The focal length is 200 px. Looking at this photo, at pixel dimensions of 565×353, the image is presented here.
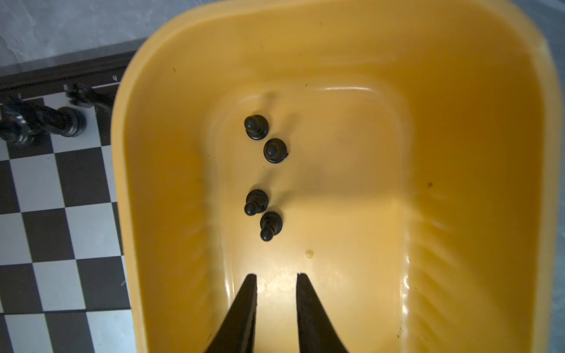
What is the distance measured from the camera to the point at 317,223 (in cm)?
13.9

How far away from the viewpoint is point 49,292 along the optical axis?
146mm

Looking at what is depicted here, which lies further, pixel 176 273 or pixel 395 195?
pixel 395 195

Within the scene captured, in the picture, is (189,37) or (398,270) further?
(398,270)

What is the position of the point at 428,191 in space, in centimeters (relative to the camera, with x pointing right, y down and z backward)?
(9.1, 1.1, -11.7)

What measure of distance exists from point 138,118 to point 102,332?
16.0 centimetres

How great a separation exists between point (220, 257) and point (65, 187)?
0.12 meters

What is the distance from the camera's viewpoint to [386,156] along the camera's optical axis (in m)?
0.13

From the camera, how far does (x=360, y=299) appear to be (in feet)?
0.46

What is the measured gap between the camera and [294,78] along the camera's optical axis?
0.399 ft

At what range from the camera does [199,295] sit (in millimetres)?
128

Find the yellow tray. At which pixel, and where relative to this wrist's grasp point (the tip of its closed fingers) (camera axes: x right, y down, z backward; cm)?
(128, 183), offset (-6.0, -4.6, 1.2)

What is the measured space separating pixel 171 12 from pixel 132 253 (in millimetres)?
148

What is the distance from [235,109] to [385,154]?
103 mm

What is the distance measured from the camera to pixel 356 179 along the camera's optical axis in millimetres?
133

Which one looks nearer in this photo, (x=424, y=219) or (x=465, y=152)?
(x=465, y=152)

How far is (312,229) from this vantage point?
0.457ft

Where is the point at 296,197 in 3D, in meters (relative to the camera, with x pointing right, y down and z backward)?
(0.014, 0.017, -0.138)
